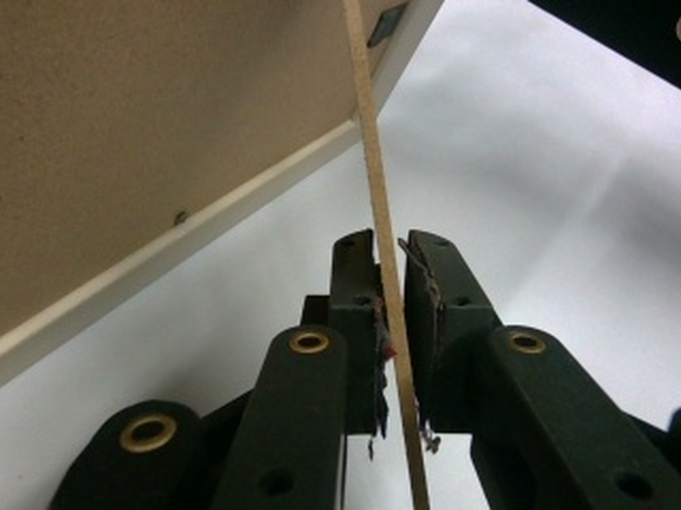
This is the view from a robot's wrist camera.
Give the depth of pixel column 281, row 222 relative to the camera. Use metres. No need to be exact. 0.21 m.
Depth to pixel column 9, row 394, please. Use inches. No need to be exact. 6 in.
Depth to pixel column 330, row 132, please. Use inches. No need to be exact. 9 in.
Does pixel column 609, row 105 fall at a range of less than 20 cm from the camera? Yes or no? No.
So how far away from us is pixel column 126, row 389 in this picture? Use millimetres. 157 mm.
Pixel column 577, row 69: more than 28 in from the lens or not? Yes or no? No.
